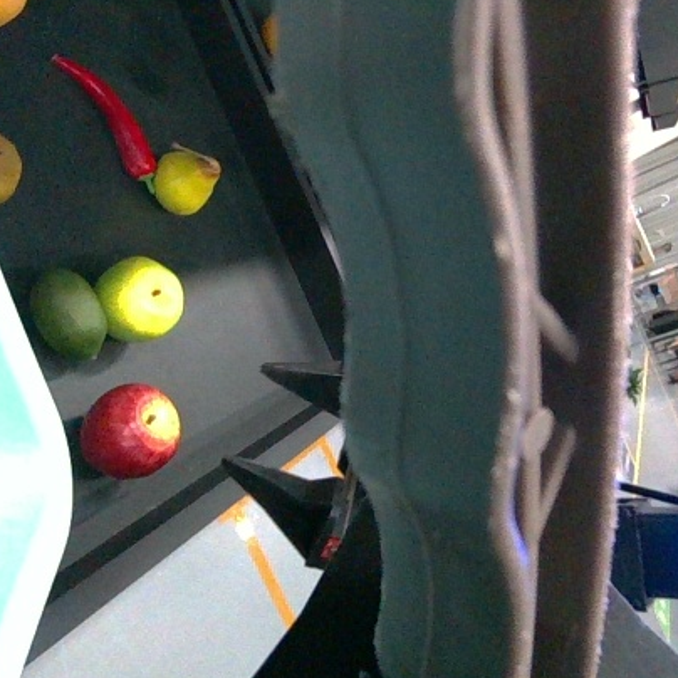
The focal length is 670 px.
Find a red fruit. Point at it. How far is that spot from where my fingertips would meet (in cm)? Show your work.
Where the fingertips would meet: at (436, 470), depth ≈ 10.2 cm
Red fruit: at (131, 430), depth ≈ 54.8 cm
Ahead = object depth - fingertip depth = 54.8 - 10.2 = 44.6 cm
Right of the fingertips ≈ -21.1 cm
Down from the fingertips ≈ 6.2 cm
Distance = √(ahead² + right² + down²) = √(44.6² + (-21.1)² + 6.2²) = 49.7 cm
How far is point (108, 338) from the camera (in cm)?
63.7
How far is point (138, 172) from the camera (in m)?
0.73
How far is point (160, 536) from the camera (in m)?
0.58
